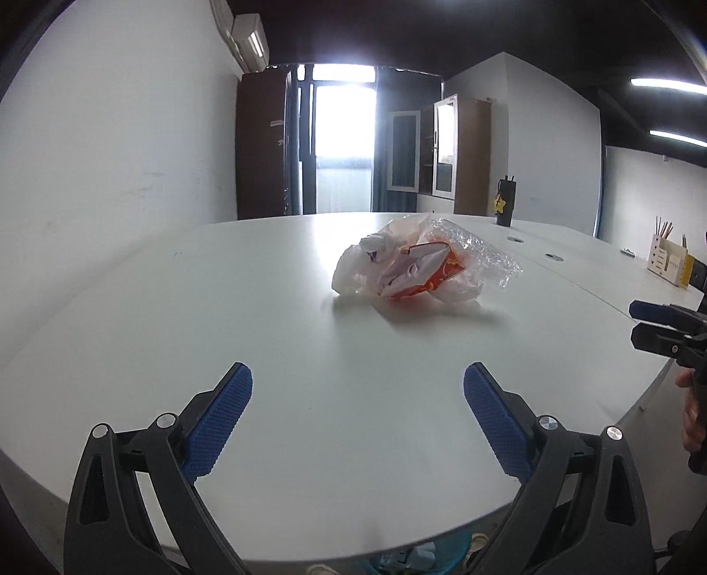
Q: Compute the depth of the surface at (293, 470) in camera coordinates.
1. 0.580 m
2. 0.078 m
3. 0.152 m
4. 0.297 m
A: 3.
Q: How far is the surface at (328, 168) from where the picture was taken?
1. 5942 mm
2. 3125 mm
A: 2.
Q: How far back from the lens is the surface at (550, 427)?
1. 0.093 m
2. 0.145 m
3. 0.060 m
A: 3.
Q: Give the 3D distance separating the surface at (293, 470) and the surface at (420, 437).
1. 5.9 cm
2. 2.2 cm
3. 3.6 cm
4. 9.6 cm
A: 4.
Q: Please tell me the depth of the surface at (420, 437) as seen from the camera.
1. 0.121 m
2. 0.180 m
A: 2.
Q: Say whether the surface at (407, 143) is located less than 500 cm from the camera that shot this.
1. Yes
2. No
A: 1.
